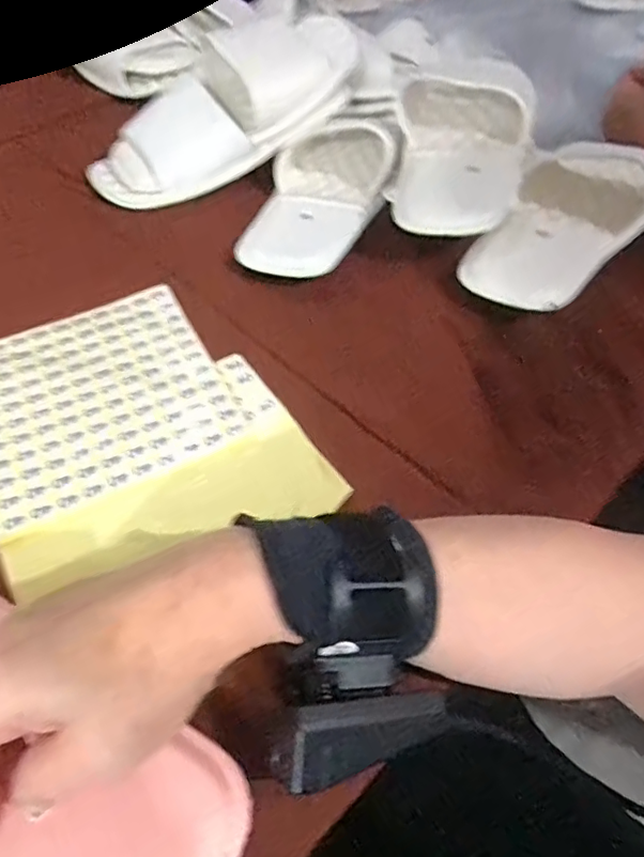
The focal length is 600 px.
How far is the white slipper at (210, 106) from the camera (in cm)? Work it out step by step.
Opposite edges: (93, 190), (346, 24)
Actual size parallel to the image plane ≈ 25.4 cm
Size in the image = √((346 - 93)² + (190 - 24)²) = 303 px
Distance from the camera = focal length · actual size / size in the image = 600 · 25.4 / 303 = 50.3 cm
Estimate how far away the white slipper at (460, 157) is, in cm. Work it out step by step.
Opposite edges: (460, 56), (460, 237)
Actual size parallel to the image plane ≈ 14.6 cm
Size in the image = 237 - 56 = 181 px
Distance from the camera = focal length · actual size / size in the image = 600 · 14.6 / 181 = 48.4 cm
